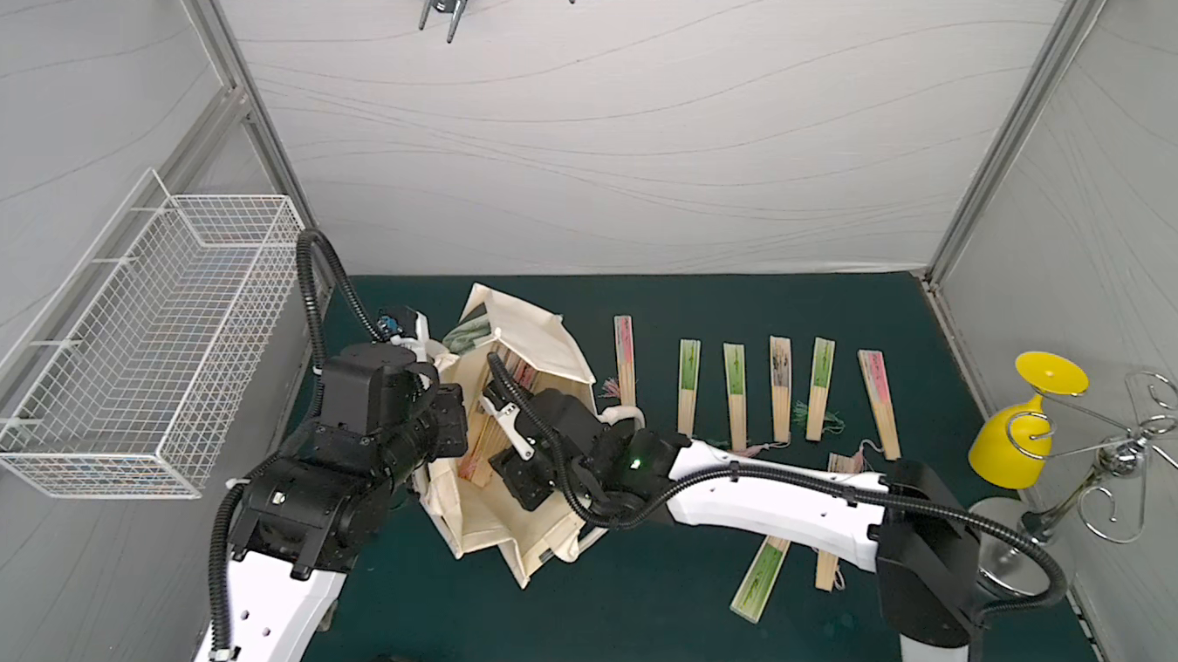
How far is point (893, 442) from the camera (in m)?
1.01
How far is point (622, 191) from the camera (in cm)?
111.9
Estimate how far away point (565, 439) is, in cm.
58.8
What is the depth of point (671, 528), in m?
0.58
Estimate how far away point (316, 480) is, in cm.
45.0
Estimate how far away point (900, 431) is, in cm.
101.9
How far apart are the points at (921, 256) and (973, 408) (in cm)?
33.9
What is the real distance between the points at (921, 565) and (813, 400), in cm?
60.8
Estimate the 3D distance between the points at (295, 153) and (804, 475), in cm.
95.9
